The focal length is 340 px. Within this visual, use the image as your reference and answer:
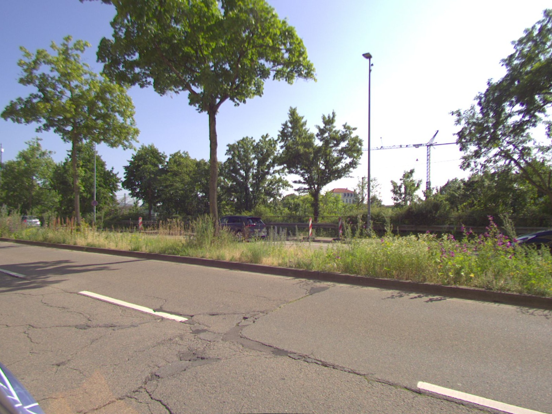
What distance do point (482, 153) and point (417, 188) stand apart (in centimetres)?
622

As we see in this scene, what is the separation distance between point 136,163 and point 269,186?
13412mm

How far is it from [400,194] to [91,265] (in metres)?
19.3

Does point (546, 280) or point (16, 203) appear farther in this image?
point (16, 203)

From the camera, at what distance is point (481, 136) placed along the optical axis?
17232 millimetres

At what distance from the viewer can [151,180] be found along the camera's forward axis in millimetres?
36299

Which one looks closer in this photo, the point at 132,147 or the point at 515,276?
the point at 515,276

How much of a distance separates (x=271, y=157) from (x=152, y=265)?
20656mm

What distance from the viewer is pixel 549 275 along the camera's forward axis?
5018 mm

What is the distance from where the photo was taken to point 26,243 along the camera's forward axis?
16748 millimetres

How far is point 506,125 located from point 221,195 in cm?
2012

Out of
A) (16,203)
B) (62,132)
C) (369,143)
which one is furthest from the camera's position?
(16,203)

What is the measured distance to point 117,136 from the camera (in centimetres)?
1625

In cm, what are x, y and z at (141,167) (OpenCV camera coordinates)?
(-1332, -376, 3397)

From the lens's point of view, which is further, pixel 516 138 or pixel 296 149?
pixel 296 149

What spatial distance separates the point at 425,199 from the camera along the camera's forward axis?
26.8m

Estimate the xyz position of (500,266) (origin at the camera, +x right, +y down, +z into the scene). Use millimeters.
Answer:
(4183, 1078, 6430)

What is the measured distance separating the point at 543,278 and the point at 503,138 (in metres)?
14.7

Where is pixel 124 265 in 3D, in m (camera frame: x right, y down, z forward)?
(-4.63, 1.73, 10.50)

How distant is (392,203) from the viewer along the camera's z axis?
78.0 feet

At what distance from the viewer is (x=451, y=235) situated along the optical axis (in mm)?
17805

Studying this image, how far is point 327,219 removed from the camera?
26.1 metres

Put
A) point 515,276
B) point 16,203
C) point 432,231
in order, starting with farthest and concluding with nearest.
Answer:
point 16,203 > point 432,231 > point 515,276
